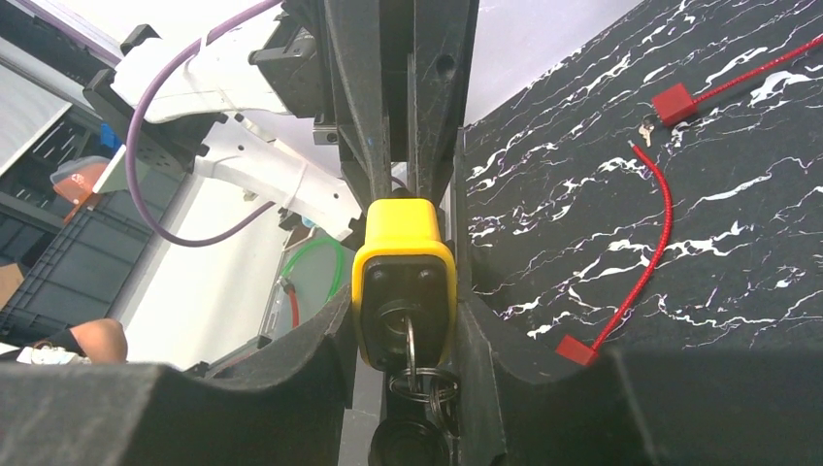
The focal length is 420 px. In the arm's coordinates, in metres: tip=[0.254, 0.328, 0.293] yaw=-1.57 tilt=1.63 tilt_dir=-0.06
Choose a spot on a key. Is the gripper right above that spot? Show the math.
Key: pixel (409, 335)
Spot straight below the gripper: (676, 464)
Error right in the picture ≈ 0.010 m, ignoring height (the point only appears left of the landing spot because of the viewpoint)
Error up in the picture ≈ -0.028 m, ignoring height (the point only appears above the landing spot because of the viewpoint)
Picture right, in the arm's axes = (cos(yaw), sin(yaw)) = (cos(-1.57), sin(-1.57)) = (0.001, -1.000)
Picture up, in the arm's axes = (-sin(yaw), cos(yaw)) = (1.000, 0.001)
Move = error right * picture right + error up * picture up = 0.010 * (0.001, -1.000) + (-0.028) * (1.000, 0.001) = (-0.028, -0.010) m
New position = tip + move = (0.254, 0.328) + (-0.028, -0.010) = (0.226, 0.318) m
Distance to move = sqrt((-0.028)^2 + (-0.010)^2) = 0.030 m
Lined up (within 0.02 m)? 0.030 >= 0.02, so no
